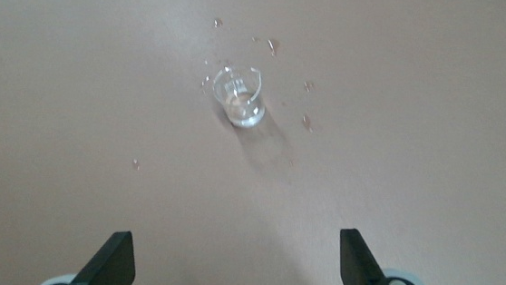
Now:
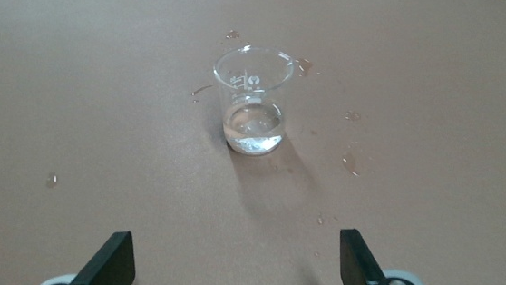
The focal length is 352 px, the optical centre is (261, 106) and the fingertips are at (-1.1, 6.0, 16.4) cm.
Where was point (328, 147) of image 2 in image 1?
[294, 114]
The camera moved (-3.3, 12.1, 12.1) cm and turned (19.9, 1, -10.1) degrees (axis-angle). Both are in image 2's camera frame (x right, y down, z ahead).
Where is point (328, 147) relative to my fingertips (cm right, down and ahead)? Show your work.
Same point in image 1: (294, 114)
Lens distortion: small
With the camera's turn undone = (294, 114) rotated by (-19.9, -1, 10.1) degrees = (277, 248)
Shift in y = 248 - 147 = 101 px
Pixels from centre = 248 - 106 = 142 px
Depth = (focal length * move down - pixels from centre * move ahead) / shift = (352 * 12.1 - 142 * 12.1) / 101 = (4259.2 - 1718.2) / 101 = 2541 / 101 = 25.2 cm
Right of the camera = (x - centre x) * depth / focal length = (328 - 261) * 25.2 / 352 = 4.8 cm
Down from the camera = (y - centre y) * depth / focal length = (147 - 106) * 25.2 / 352 = 2.9 cm
Offset = (right, down, depth) - fingertips = (4.8, 2.9, 25.2) - (-1.1, 6.0, 16.4) = (5.9, -3.1, 8.8) cm
Between the fingers? no
